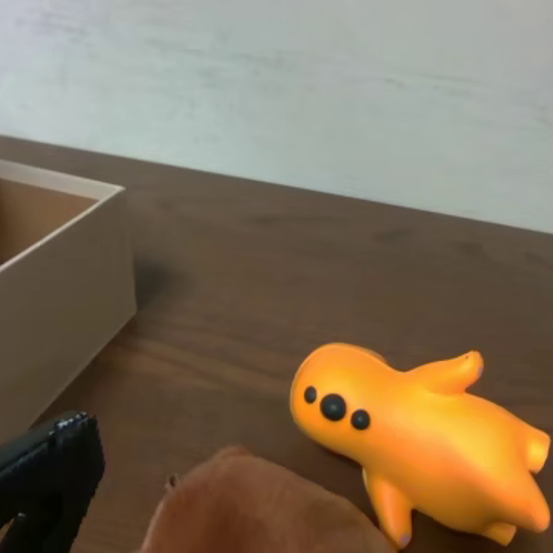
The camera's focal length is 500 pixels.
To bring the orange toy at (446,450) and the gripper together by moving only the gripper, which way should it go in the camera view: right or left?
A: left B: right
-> B
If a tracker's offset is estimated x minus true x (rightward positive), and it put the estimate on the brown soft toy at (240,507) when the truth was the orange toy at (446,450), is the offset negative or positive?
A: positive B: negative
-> B
